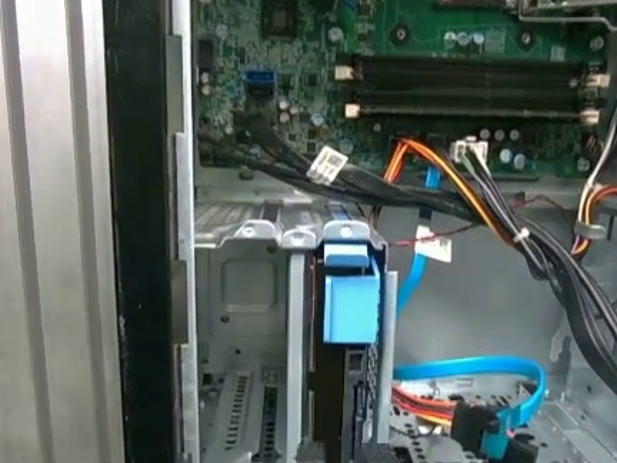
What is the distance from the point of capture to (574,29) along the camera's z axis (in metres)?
0.337

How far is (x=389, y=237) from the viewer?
0.312m

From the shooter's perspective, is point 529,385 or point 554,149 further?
point 529,385

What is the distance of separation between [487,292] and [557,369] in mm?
75

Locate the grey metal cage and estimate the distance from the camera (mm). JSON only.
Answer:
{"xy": [226, 313], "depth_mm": 375}

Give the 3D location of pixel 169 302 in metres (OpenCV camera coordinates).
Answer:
(-0.049, 0.025, 0.198)

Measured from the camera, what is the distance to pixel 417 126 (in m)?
0.339

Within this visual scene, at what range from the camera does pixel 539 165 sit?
354 mm

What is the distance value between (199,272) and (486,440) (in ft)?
0.767

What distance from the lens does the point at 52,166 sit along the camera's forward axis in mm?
362

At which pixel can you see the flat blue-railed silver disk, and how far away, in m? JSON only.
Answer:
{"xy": [344, 329], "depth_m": 0.219}

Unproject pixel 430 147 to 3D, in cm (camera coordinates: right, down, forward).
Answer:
(6.8, -4.7, 32.0)

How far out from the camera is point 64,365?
0.384m

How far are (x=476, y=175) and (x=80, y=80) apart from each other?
9.68 inches

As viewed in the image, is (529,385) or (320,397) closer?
(320,397)

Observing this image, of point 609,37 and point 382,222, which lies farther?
point 609,37

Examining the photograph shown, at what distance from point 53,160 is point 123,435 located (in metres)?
0.218

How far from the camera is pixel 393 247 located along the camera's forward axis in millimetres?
339

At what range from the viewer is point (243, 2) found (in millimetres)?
329
